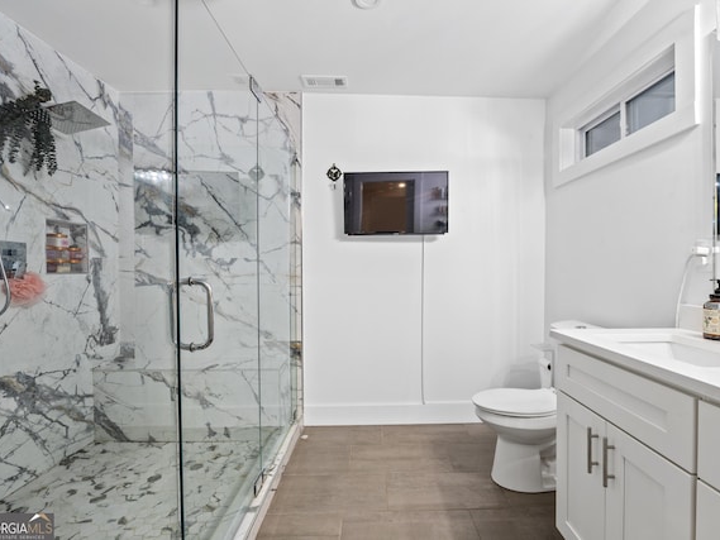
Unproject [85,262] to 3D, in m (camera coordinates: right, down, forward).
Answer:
(-0.99, -0.03, 1.41)

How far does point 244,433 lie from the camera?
6.00 feet

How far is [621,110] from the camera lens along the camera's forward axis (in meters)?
2.09

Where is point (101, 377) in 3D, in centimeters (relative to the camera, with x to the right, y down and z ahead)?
(-98, 41, 149)

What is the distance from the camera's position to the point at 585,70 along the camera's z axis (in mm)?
2295

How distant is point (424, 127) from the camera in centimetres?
279

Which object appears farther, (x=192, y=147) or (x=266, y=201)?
(x=266, y=201)

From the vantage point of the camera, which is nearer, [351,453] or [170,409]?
[170,409]

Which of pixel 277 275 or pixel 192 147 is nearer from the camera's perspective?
pixel 192 147

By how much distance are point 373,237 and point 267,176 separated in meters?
0.90

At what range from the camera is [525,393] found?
212 centimetres

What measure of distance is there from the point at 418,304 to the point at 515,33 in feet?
5.86

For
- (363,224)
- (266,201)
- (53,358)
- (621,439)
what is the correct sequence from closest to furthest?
1. (621,439)
2. (53,358)
3. (266,201)
4. (363,224)

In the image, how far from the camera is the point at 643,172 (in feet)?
5.81

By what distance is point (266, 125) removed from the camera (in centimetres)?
227

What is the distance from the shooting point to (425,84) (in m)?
2.60

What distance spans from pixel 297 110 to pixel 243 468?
2312 millimetres

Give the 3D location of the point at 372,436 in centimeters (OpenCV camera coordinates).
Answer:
(9, 114, 257)

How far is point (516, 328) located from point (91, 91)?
110 inches

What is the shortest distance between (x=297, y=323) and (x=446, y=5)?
212 centimetres

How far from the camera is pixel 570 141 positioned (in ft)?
8.46

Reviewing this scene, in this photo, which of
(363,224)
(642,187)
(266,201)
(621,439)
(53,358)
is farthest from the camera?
(363,224)

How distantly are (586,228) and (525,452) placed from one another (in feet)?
4.48
